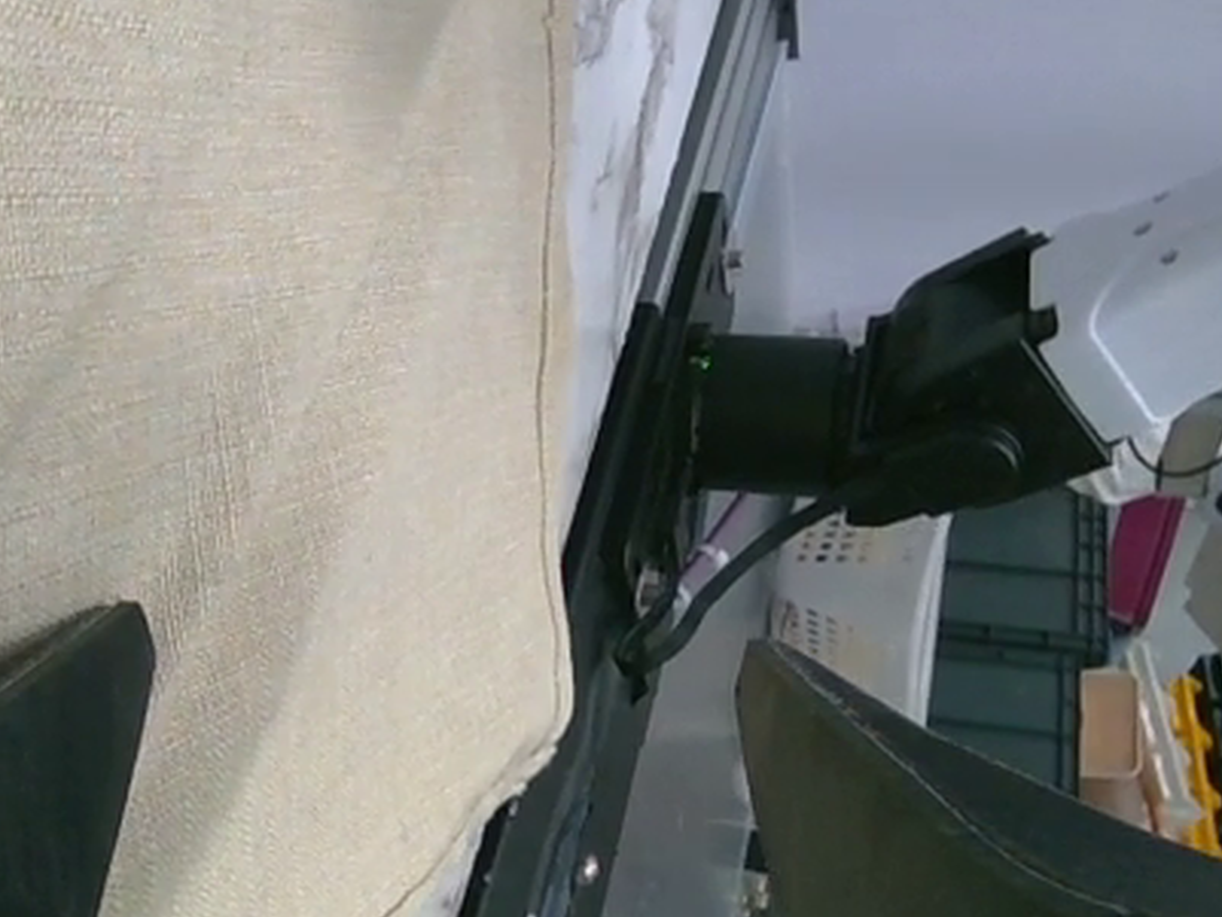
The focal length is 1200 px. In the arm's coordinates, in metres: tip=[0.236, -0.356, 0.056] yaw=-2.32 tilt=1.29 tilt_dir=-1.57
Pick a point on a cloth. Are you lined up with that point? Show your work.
Cloth: pixel (141, 275)
Going straight down, the gripper lands at: (154, 638)
Gap right in the picture ≈ 0.000 m
Gap up in the picture ≈ 0.049 m
Picture right, in the arm's axes = (cos(yaw), sin(yaw)) = (cos(-2.32), sin(-2.32)) = (-0.681, -0.732)
Picture up, in the arm's axes = (-sin(yaw), cos(yaw)) = (0.732, -0.681)
Move = gap right × picture right + gap up × picture up = 0.000 × (-0.681, -0.732) + 0.049 × (0.732, -0.681) = (0.036, -0.033) m
Goal = tip + move = (0.236, -0.356) + (0.036, -0.033) = (0.272, -0.389) m
Length of the move = √(0.036² + (-0.033)²) = 0.049 m
Lined up (within 0.02 m)? 0.049 ≥ 0.02, so no
